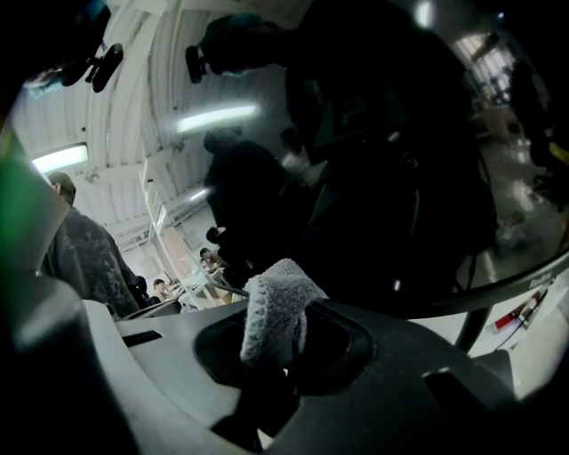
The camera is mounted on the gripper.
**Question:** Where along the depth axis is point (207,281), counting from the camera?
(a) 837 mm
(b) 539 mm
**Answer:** b

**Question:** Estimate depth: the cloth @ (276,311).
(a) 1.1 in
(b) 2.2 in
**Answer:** b

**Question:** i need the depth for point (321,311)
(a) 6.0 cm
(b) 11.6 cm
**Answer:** a

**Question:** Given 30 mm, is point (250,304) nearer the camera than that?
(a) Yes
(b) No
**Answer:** b

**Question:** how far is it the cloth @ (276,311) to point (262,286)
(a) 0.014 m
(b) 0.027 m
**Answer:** a

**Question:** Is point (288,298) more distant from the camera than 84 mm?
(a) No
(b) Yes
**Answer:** a

